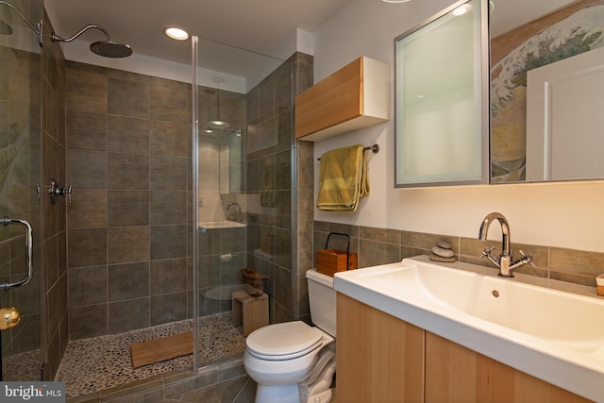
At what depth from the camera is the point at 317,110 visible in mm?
1819

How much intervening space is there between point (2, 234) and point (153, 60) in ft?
7.11

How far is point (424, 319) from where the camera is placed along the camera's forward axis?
0.78 metres

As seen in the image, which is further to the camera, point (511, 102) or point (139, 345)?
point (139, 345)

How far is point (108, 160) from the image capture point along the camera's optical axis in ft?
8.13

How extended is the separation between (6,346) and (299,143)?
5.98 feet

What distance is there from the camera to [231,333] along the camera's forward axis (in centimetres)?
212

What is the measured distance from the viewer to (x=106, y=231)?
248 centimetres

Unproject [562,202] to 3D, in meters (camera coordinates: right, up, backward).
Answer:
(0.87, 0.00, -0.95)

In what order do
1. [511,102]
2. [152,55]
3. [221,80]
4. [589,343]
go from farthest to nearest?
[152,55] > [221,80] > [511,102] > [589,343]

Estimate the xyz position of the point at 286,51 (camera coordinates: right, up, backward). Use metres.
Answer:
(-0.13, 1.22, -2.30)

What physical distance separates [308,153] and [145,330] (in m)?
2.17

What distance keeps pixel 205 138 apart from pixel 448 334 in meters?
1.84

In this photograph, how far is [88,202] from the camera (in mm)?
2414

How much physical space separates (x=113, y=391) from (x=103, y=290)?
1.07 m

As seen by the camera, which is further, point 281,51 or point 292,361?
point 281,51

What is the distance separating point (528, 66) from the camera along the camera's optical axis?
96cm

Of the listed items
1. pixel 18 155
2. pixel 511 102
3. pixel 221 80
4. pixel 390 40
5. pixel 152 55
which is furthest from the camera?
pixel 152 55

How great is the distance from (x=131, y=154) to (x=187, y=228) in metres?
0.84

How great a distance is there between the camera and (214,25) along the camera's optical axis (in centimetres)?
211

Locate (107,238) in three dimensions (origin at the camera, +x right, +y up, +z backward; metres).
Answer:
(-1.71, -0.32, -2.49)

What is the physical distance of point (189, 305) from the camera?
281 centimetres
